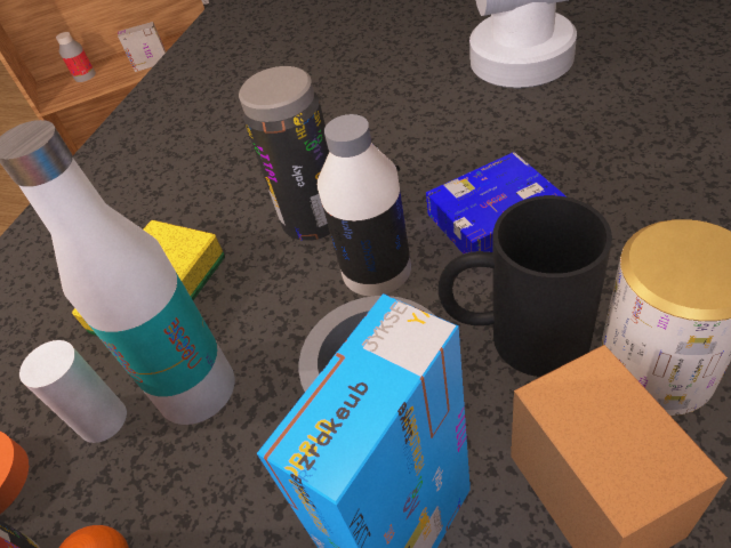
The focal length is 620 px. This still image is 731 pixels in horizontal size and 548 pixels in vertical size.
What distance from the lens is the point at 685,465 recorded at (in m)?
0.295

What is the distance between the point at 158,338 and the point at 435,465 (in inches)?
7.30

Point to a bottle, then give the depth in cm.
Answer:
[120,280], 34.4 cm

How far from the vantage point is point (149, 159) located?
0.677 metres

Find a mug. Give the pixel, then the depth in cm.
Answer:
(536,301), 37.2 cm

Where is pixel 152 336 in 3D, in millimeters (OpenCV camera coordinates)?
(-128, 38, 375)

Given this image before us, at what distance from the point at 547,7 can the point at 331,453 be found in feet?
1.794

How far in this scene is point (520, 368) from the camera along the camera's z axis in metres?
0.433

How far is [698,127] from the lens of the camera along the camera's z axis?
1.886 ft

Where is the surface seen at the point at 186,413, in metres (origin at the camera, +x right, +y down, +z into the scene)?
(-0.126, 0.099, 0.439)

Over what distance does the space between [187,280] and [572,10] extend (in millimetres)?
560

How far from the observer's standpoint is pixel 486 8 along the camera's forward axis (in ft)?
1.987

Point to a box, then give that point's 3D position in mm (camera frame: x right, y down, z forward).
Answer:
[378, 436], at (5, 60, 230)

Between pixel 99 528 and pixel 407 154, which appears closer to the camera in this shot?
pixel 99 528

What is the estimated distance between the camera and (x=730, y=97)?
0.596 metres

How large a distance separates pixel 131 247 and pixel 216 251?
0.196 meters

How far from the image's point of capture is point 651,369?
36.5cm

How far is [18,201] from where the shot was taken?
2.124 meters

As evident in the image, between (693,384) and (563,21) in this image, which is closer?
(693,384)
